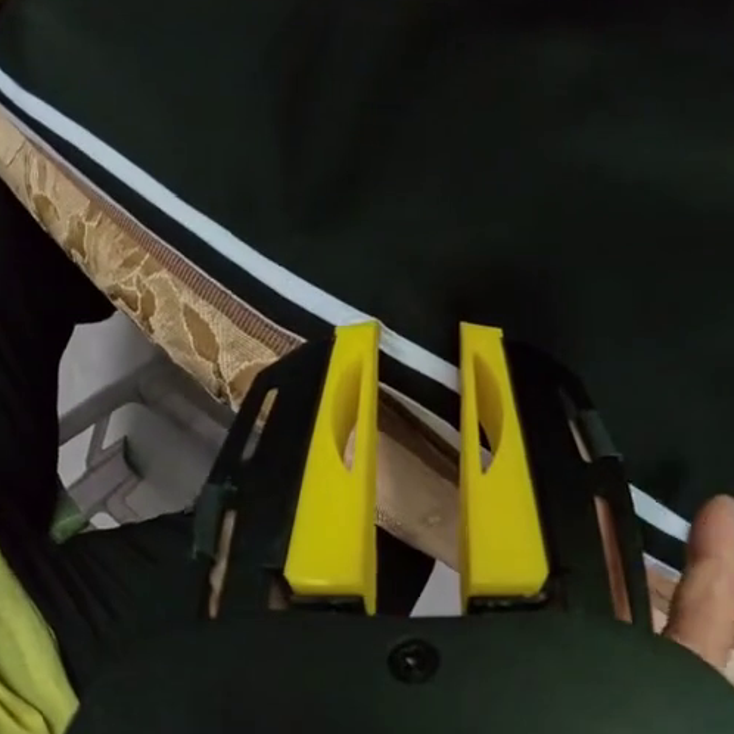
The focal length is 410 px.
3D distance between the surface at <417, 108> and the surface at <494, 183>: 5.1 cm
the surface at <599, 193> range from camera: 15.2 cm
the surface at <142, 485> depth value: 118.8 cm
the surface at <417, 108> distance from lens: 16.6 cm
